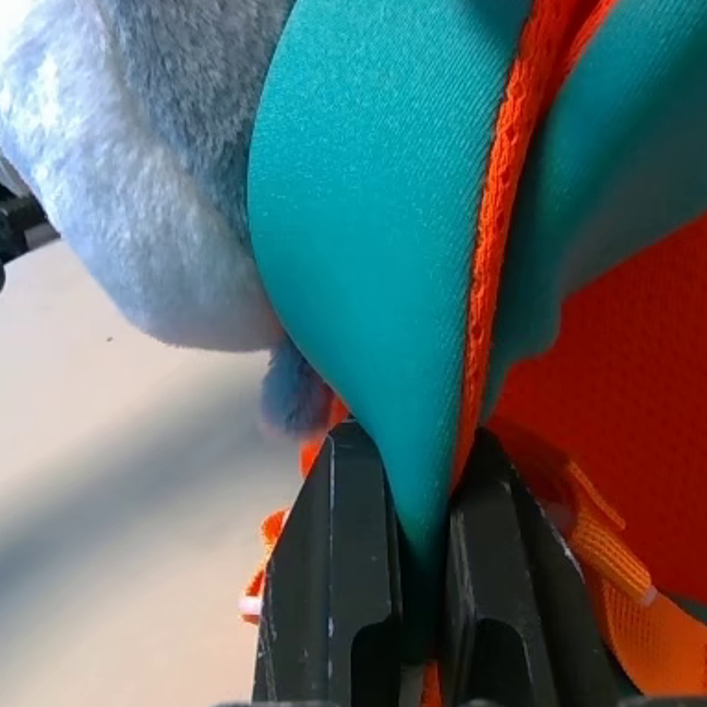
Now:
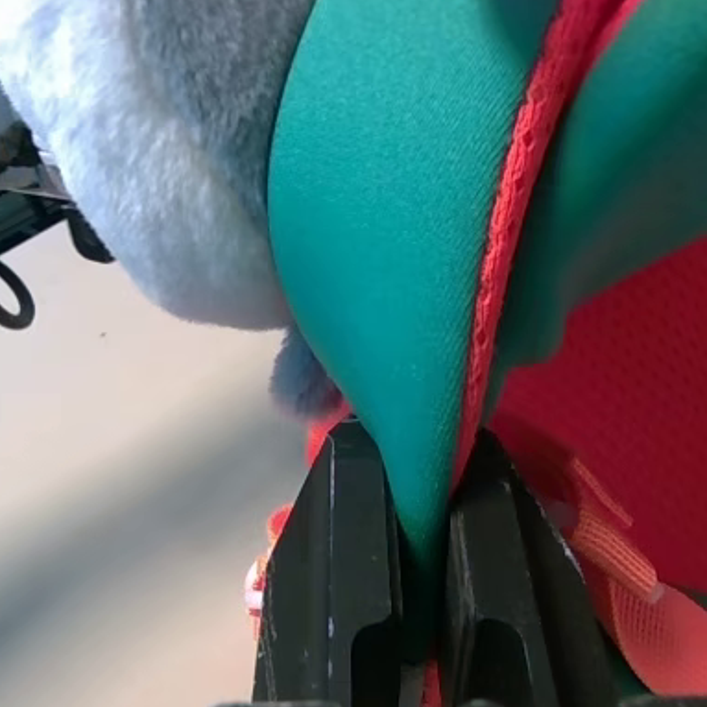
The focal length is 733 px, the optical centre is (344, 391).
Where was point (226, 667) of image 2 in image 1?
[209, 638]
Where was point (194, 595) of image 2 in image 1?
[180, 570]
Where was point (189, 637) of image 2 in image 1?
[174, 610]
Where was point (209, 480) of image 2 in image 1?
[196, 460]
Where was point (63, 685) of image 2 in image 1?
[52, 657]
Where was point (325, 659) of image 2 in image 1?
on the gripper
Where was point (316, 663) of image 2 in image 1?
on the gripper
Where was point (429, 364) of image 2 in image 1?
moved
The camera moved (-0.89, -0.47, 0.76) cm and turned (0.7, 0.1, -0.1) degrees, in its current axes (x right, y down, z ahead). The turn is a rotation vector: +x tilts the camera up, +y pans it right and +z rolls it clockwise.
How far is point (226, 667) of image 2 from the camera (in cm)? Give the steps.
In image 1: (209, 638)
Lens distortion: small
Without the rotation = (209, 638) rotated by (-0.7, -0.1, 0.1) degrees = (207, 648)
Parallax in x = 207 - 226 = -19 px
Pixels from centre = 207 - 344 = -137 px
Depth = (focal length * move right - pixels from centre * move ahead) / parallax = (733 * (-0.89) - (-137) * 0.76) / (-19) = (-652.37 - (-104.12)) / (-19) = -548.25 / (-19) = 28.9 cm
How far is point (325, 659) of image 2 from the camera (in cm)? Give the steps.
In image 1: it moves with the camera, so can't triangulate
Depth ≈ 7.3 cm
